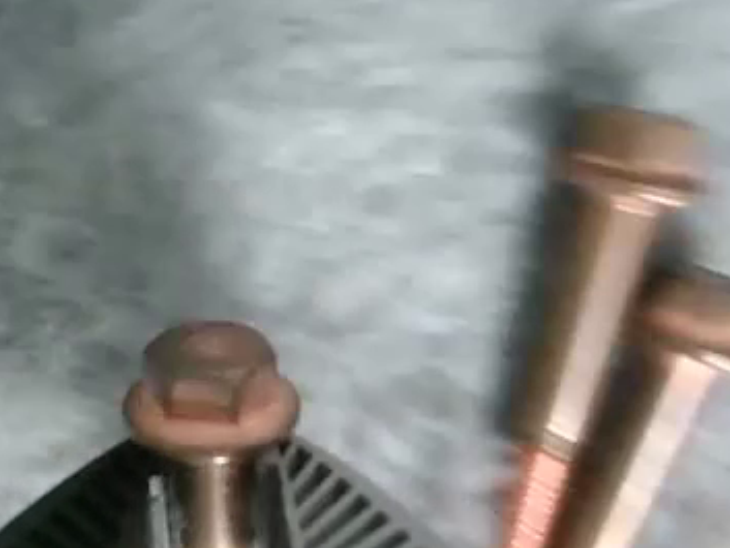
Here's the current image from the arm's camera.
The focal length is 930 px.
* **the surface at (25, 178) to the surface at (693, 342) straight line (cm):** 9.5
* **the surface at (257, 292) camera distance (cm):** 13.6
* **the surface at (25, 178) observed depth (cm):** 12.6
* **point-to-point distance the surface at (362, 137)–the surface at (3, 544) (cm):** 7.3
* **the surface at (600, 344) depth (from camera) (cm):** 13.7
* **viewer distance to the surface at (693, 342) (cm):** 13.4
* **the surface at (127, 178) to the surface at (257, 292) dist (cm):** 2.5
